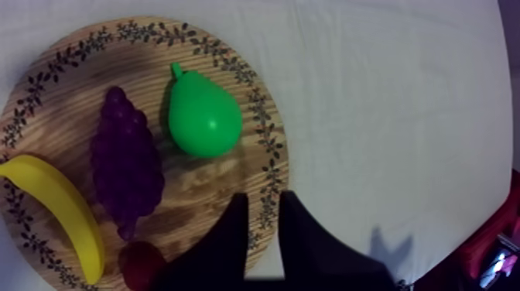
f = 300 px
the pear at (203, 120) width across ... 6.9 cm
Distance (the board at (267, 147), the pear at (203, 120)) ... 10.5 cm
